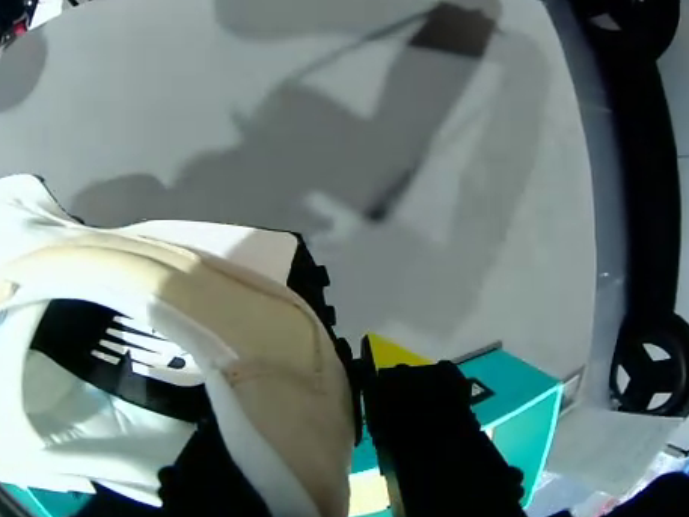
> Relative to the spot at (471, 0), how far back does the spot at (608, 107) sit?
approximately 109.3 centimetres
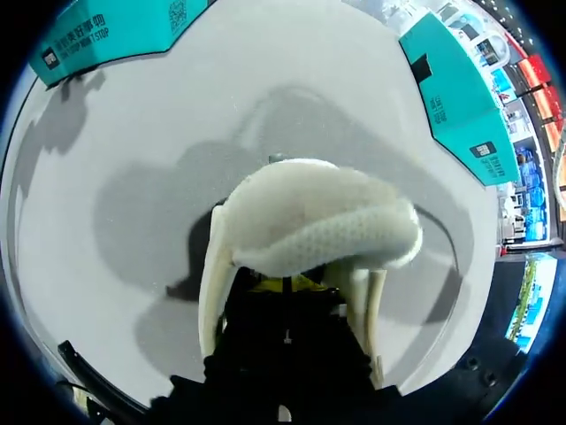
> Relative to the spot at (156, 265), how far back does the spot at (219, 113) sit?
approximately 2.5 centimetres
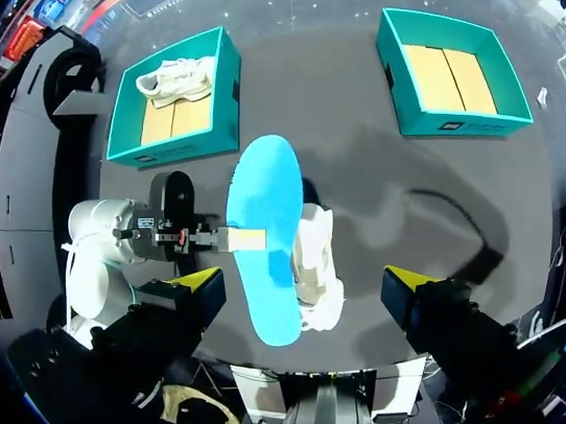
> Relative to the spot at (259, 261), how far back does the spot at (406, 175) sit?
approximately 20.2 centimetres
